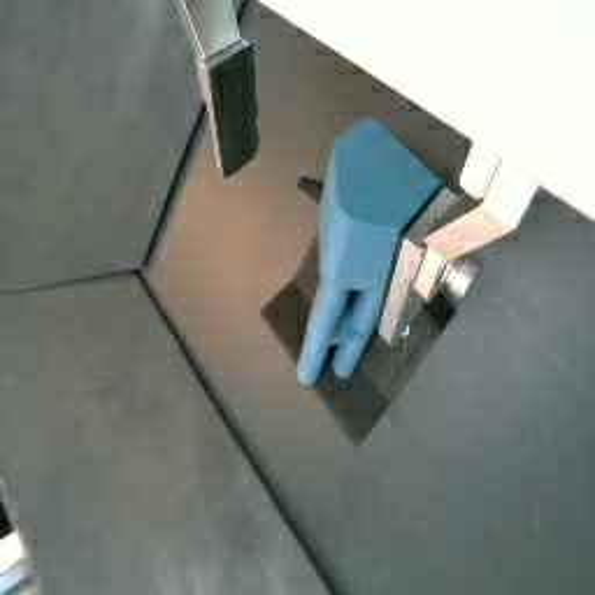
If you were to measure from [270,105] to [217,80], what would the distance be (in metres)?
0.22

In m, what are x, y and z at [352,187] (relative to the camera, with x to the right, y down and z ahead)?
(0.031, -0.041, 0.181)

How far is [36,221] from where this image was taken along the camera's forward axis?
415 millimetres

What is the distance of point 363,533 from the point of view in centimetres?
33.1

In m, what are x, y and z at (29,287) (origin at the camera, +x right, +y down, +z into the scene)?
(-0.327, -0.010, 0.448)

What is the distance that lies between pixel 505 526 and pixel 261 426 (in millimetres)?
224

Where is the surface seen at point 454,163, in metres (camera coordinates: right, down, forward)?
(0.122, -0.075, 0.269)

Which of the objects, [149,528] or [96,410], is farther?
[96,410]

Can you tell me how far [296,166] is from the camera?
1.104ft

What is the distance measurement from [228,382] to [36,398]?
0.22m

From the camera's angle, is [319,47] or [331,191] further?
[319,47]

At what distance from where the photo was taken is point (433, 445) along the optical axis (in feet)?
0.96

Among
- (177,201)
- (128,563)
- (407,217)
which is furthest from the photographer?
(177,201)

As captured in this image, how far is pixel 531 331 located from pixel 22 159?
1.621 feet

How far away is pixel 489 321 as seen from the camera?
26.6cm

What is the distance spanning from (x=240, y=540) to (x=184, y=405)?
0.12 metres

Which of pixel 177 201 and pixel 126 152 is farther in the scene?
pixel 177 201

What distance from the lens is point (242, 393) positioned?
392mm

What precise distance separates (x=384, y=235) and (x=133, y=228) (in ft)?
1.13

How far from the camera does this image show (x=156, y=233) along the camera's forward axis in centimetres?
44.1

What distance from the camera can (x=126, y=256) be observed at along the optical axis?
1.454 feet

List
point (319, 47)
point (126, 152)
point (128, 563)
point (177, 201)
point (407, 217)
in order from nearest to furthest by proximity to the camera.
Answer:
point (407, 217) → point (319, 47) → point (128, 563) → point (126, 152) → point (177, 201)

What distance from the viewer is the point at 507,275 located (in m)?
0.26
